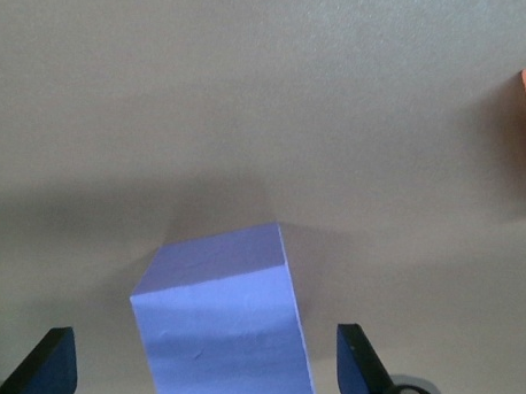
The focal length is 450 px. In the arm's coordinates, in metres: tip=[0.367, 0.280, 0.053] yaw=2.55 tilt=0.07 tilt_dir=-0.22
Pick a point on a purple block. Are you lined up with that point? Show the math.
Purple block: at (214, 302)
Where the gripper would land: (206, 333)
Offset right in the image ≈ 0.002 m
Offset up in the image ≈ 0.012 m
Image right, in the arm's axes = (cos(yaw), sin(yaw)) = (cos(2.55), sin(2.55)) = (-0.830, 0.558)
Image up, in the arm's axes = (-sin(yaw), cos(yaw)) = (-0.558, -0.830)
Move = offset right × image right + offset up × image up = 0.002 × (-0.830, 0.558) + 0.012 × (-0.558, -0.830) = (-0.008, -0.009) m
Goal = tip + move = (0.367, 0.280) + (-0.008, -0.009) = (0.359, 0.271) m
Length of the move = √((-0.008)² + (-0.009)²) = 0.012 m
Lined up (within 0.02 m)? 0.012 < 0.02, so yes
